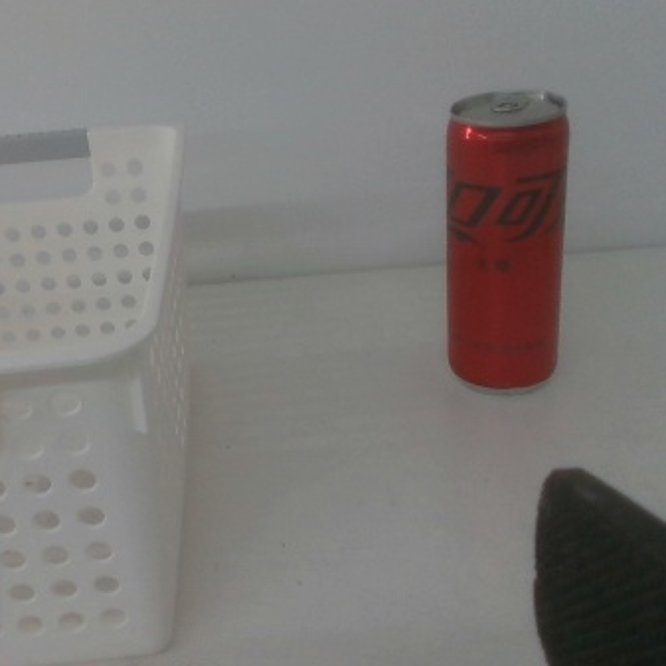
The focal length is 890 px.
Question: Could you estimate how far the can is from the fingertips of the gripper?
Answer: 0.321 m.

